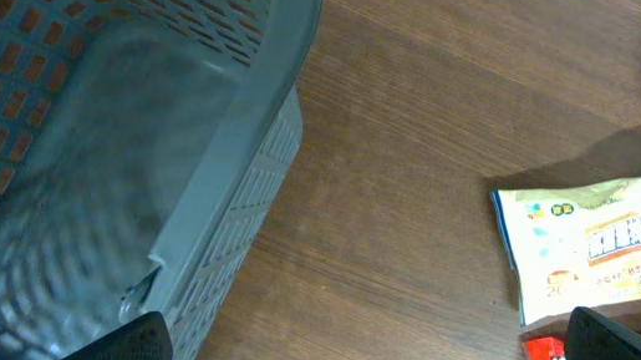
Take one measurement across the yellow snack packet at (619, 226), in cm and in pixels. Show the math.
Physical size ≈ 11.9 cm
Endpoints: (612, 181), (633, 300)
Size in pixels = √((633 - 612)² + (300 - 181)²) = 121 px
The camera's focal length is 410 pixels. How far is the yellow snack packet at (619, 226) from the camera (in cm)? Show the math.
Depth = focal length · physical size / size in pixels = 410 · 11.9 / 121 = 40.3 cm
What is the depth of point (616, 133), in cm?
42.5
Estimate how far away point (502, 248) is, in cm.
42.0
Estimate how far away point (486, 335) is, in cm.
41.6
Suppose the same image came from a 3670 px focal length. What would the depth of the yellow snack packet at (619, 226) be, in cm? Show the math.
Depth = focal length · physical size / size in pixels = 3670 · 11.9 / 121 = 360.9 cm
